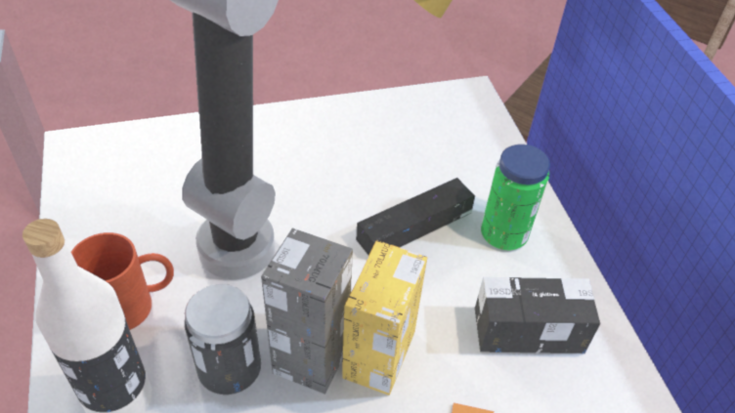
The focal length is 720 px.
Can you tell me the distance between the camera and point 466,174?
1107 mm

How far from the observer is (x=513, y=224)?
958mm

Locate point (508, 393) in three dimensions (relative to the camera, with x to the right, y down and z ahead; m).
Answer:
(0.170, 0.226, 0.856)

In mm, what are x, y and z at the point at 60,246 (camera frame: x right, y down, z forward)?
(-265, 35, 616)

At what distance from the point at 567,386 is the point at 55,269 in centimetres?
59.3

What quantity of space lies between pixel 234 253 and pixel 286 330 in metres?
0.201

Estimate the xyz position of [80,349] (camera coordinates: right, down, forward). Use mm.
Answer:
(-274, 136, 681)

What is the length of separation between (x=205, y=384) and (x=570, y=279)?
18.09 inches

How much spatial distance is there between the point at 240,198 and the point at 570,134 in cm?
66.7

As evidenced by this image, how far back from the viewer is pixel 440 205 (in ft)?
3.302

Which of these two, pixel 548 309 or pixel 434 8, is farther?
pixel 434 8

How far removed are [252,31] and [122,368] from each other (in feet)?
1.219

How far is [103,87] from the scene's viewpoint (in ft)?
8.798

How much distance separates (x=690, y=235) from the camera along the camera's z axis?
3.220ft

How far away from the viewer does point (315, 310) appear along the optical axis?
2.369 feet

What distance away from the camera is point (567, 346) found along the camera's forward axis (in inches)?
34.79

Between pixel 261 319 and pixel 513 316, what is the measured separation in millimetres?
316

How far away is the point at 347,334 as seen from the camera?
78.4 centimetres

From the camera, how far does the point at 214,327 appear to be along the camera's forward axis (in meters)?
0.755
